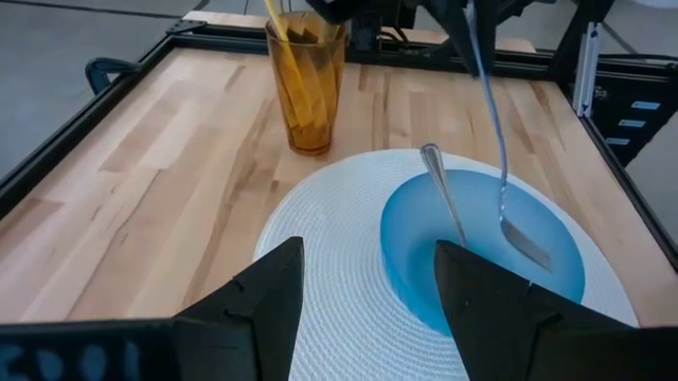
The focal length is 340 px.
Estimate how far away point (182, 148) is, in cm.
46.7
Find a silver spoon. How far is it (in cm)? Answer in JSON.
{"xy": [443, 195], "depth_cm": 34.9}
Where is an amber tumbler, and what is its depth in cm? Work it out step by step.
Position in the image: (305, 82)
Edge pixels: (275, 78), (341, 78)
Apparent span = 341 - 275 = 66 px
Physical span ≈ 7.8 cm
Distance from the camera = focal length * physical span / apparent span = 340 * 7.8 / 66 = 40.2 cm
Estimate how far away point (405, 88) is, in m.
0.614
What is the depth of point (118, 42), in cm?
250.4
